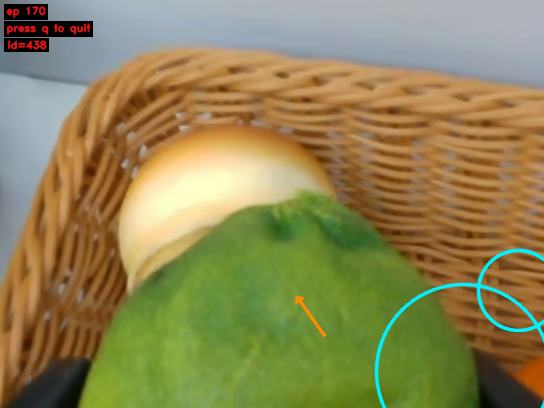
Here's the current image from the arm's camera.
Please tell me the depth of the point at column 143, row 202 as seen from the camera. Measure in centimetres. 19.2 centimetres
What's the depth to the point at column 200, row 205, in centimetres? 18.4 centimetres
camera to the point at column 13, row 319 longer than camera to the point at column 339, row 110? no
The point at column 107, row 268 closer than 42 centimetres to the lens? yes
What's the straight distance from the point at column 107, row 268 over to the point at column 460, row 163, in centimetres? 11.7 centimetres
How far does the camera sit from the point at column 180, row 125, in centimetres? 21.9 centimetres
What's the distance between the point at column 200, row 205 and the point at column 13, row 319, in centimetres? 5.9 centimetres
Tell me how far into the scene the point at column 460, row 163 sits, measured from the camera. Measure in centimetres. 21.6 centimetres
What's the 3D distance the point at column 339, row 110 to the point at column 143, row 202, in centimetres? 6.7 centimetres
